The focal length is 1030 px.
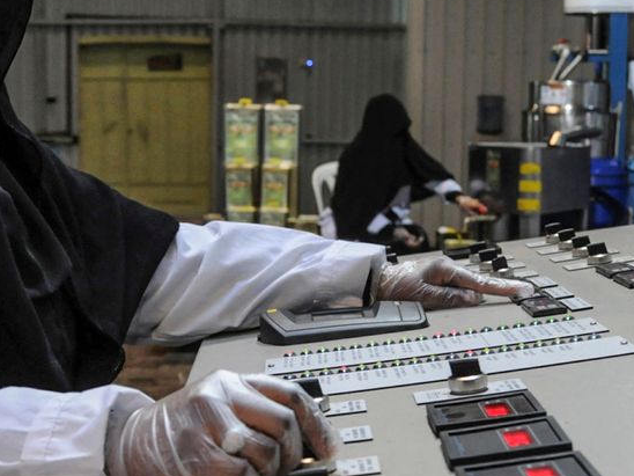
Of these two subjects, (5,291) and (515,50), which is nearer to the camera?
(5,291)

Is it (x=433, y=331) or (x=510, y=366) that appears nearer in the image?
(x=510, y=366)

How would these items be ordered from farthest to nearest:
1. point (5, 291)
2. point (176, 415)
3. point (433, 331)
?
point (433, 331) → point (5, 291) → point (176, 415)

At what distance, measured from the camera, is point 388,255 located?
1.91 meters

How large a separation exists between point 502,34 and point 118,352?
7019mm

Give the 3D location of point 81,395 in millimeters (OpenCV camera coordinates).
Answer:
(-225, 150, 993)

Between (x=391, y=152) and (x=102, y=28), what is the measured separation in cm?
522

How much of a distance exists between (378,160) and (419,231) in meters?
0.46

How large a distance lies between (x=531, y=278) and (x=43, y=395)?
1.05 meters

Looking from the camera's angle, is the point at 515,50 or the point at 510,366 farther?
the point at 515,50

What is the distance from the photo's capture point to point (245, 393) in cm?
95

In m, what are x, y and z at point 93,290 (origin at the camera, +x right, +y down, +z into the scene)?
(-0.35, 0.08, 1.61)

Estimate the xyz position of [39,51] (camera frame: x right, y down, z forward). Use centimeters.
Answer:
(-274, -185, 1014)

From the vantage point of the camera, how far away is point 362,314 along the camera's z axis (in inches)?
64.9

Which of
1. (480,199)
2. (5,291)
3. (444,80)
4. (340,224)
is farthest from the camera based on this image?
(444,80)

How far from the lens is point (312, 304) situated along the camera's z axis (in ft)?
5.75

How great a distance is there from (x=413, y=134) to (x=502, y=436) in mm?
7427

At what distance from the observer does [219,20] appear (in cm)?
993

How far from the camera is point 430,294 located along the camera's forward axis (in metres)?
1.71

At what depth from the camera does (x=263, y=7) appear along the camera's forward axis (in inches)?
392

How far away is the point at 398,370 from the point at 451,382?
0.43 feet

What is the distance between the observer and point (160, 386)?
5079 millimetres

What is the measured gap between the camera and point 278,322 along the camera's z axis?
1624mm
